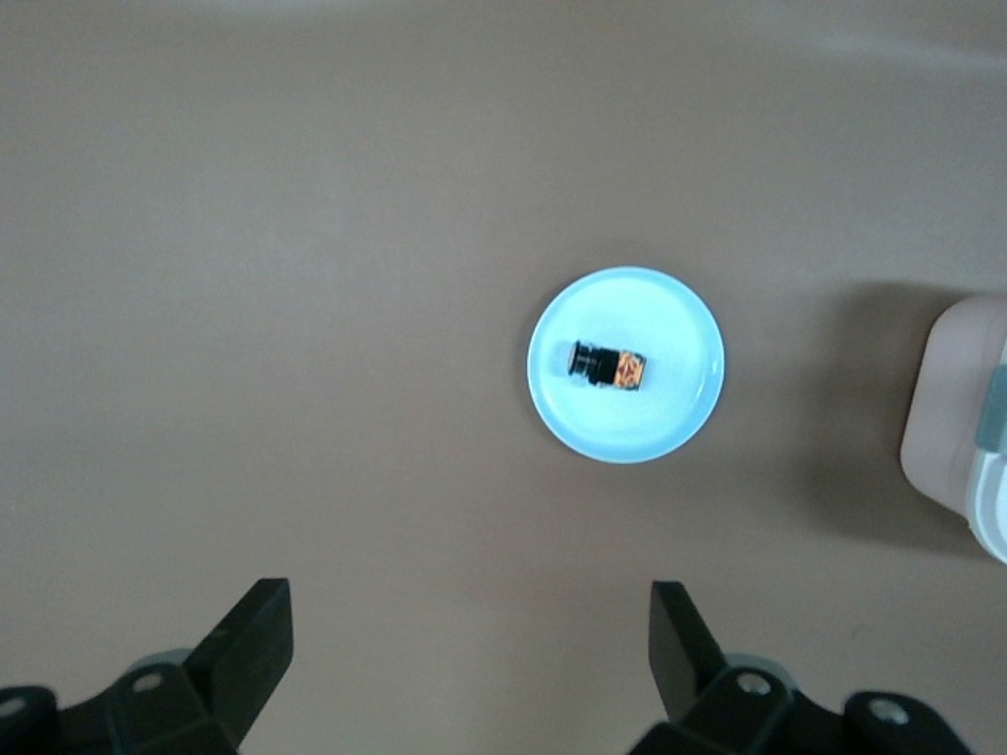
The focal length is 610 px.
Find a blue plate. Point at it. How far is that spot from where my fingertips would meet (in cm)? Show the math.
Where the fingertips would meet: pixel (470, 614), depth ≈ 16.4 cm
Blue plate: pixel (641, 310), depth ≈ 57.9 cm
Forward = object depth - fingertip depth = 57.9 - 16.4 = 41.5 cm
Right of the fingertips ≈ 13.6 cm
Down from the fingertips ≈ -13.2 cm
Distance = sqrt(forward^2 + right^2 + down^2) = sqrt(41.5^2 + 13.6^2 + (-13.2)^2) = 45.6 cm
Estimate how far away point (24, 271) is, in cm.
59.8
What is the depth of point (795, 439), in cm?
59.8
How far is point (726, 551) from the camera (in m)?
0.613
